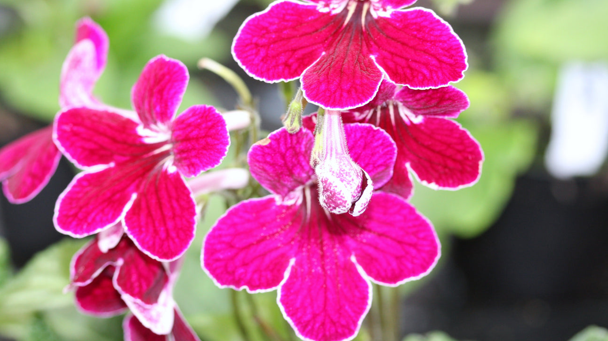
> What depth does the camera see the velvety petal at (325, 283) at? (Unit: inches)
I'd estimate 7.2in.
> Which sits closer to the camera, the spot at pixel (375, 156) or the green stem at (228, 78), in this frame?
The spot at pixel (375, 156) is nearer.
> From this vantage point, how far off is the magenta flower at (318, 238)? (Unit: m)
Roughly 0.187m from the viewpoint.
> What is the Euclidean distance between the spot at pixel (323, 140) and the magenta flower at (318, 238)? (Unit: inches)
approx 0.9in
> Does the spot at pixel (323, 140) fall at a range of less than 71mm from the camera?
No.
